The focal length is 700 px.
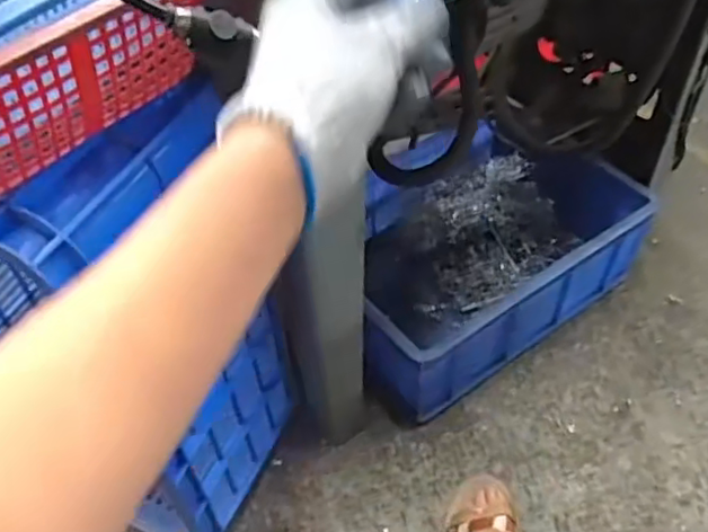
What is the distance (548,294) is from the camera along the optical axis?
1063mm

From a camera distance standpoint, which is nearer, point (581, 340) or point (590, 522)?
point (590, 522)

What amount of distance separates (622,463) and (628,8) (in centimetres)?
65.5

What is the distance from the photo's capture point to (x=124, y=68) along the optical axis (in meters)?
0.474

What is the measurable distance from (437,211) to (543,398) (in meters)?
0.345

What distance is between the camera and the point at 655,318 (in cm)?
112.8

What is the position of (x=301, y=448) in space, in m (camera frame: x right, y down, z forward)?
(-0.074, 0.256, 0.991)

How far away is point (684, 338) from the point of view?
109.9cm

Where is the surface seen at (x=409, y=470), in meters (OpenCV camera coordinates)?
(0.077, 0.284, 0.976)

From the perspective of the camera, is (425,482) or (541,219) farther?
(541,219)

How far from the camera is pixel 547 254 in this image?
1.200 metres

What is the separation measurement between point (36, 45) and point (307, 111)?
0.214 meters

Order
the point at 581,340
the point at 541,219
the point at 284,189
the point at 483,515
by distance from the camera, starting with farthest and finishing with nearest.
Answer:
the point at 541,219, the point at 581,340, the point at 483,515, the point at 284,189

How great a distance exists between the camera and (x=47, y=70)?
1.397 feet

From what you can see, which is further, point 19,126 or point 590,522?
point 590,522

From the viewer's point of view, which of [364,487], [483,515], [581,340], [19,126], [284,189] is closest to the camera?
[284,189]

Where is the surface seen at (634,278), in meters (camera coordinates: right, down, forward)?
(0.471, 0.022, 1.182)

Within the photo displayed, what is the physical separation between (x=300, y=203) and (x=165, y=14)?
0.166m

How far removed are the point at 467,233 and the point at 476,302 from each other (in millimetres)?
126

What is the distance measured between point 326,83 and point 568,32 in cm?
91.8

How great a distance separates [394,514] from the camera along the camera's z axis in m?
0.941

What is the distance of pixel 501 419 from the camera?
1025 millimetres

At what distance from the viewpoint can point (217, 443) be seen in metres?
0.797
